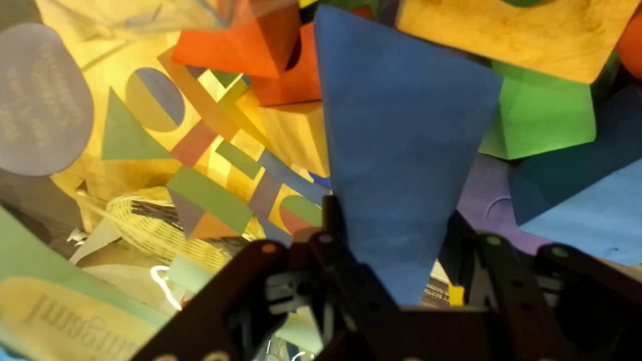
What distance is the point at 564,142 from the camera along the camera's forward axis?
157mm

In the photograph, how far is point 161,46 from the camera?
0.22 m

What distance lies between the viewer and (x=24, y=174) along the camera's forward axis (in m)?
0.14

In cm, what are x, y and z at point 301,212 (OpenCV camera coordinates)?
(-1.3, 2.1, 24.5)

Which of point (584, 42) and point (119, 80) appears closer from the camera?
point (584, 42)

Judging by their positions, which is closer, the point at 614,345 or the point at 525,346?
the point at 525,346

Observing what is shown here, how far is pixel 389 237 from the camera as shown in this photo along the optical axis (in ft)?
0.49

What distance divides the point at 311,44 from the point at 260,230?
0.11 m

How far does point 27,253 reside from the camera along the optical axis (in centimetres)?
13.6

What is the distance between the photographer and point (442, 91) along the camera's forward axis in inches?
5.47

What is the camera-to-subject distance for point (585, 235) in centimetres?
18.8

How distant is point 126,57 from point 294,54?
90mm

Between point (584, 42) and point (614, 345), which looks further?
point (584, 42)

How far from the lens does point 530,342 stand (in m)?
0.07

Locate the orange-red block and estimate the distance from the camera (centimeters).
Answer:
(241,45), 18.3 centimeters

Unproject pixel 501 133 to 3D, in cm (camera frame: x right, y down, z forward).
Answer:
(7.8, -2.1, 16.0)

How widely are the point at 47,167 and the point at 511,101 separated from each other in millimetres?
193

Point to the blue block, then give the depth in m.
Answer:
(400, 140), 0.142 m

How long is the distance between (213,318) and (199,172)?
13.8 centimetres
